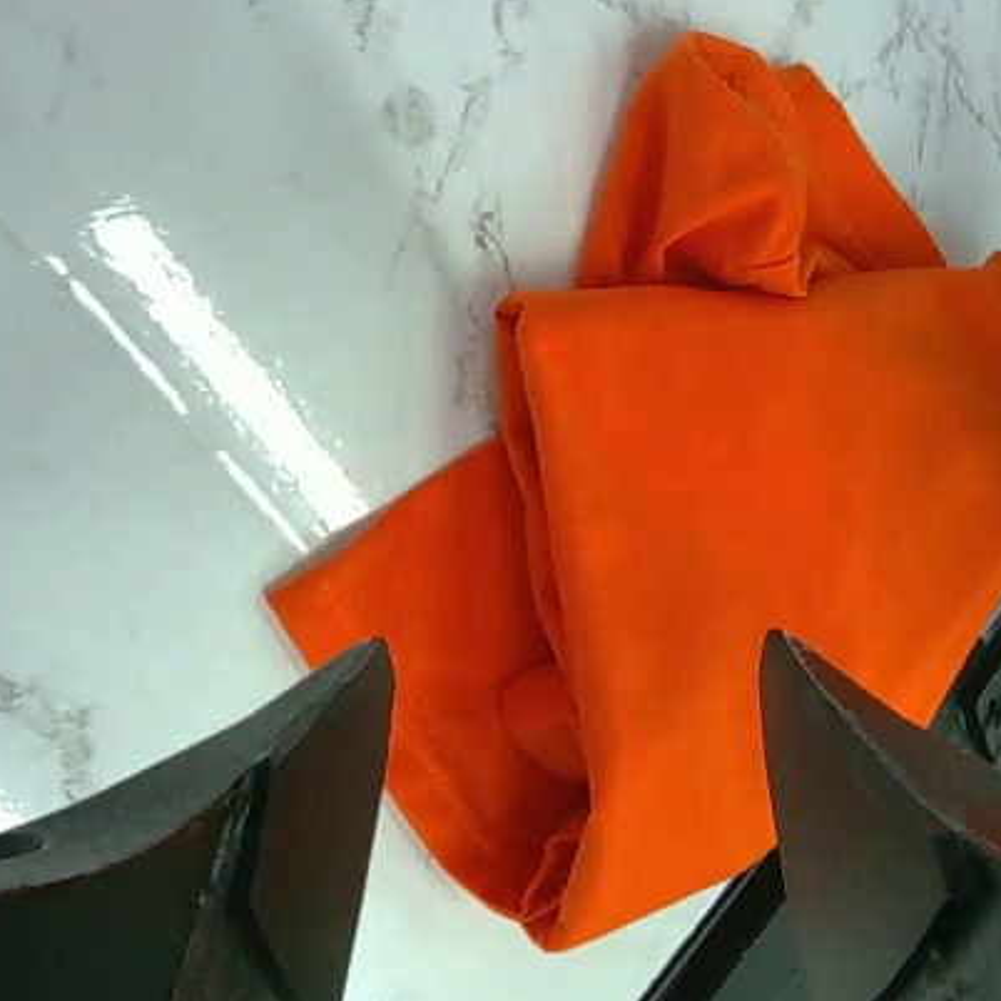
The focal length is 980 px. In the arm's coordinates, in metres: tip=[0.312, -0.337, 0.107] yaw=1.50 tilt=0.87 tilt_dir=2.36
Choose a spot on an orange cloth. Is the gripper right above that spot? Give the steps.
Orange cloth: pixel (780, 419)
Going straight down, the gripper lands at: (317, 532)
Offset right in the image ≈ 0.114 m
Offset up in the image ≈ 0.019 m
Image right, in the arm's axes = (cos(yaw), sin(yaw)) = (cos(1.50), sin(1.50)) = (0.071, 0.997)
Image up, in the arm's axes = (-sin(yaw), cos(yaw)) = (-0.997, 0.071)
Move = offset right × image right + offset up × image up = 0.114 × (0.071, 0.997) + 0.019 × (-0.997, 0.071) = (-0.011, 0.115) m
Goal = tip + move = (0.312, -0.337) + (-0.011, 0.115) = (0.301, -0.222) m
Distance to move = √((-0.011)² + 0.115²) = 0.116 m
Lined up (within 0.02 m)? 0.116 ≥ 0.02, so no
